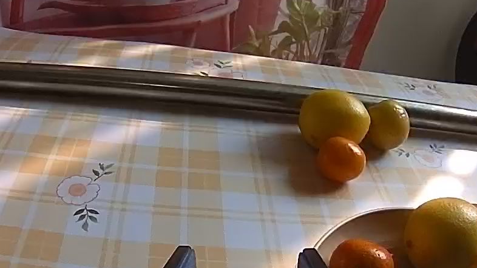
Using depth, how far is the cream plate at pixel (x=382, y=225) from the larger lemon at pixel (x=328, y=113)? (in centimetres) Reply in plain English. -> The distance of the cream plate at pixel (x=382, y=225) from the larger lemon at pixel (x=328, y=113) is about 11.2 cm.
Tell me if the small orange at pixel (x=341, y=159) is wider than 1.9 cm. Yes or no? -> Yes.
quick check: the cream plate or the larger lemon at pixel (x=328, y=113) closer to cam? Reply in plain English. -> Checking the cream plate against the larger lemon at pixel (x=328, y=113), the one with less depth is the cream plate.
